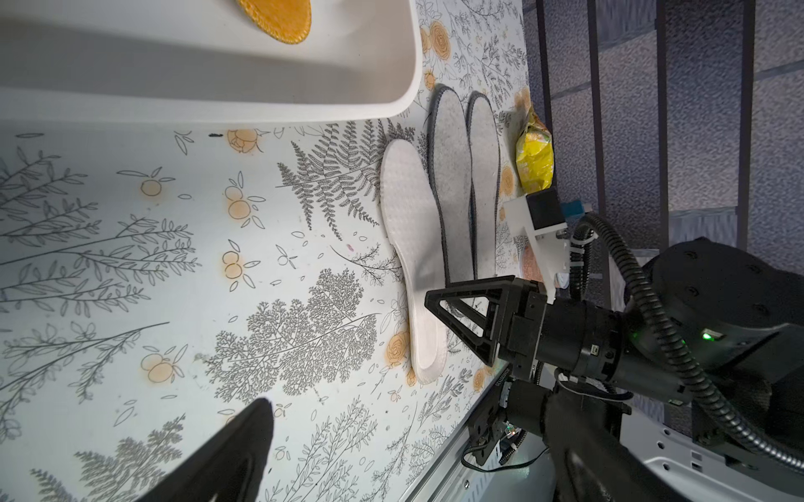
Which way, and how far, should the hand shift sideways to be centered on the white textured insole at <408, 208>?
Right by 0.003 m

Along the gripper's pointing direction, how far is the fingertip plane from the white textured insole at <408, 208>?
0.211 m

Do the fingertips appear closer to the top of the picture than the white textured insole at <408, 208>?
No

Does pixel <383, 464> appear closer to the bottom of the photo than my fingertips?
Yes

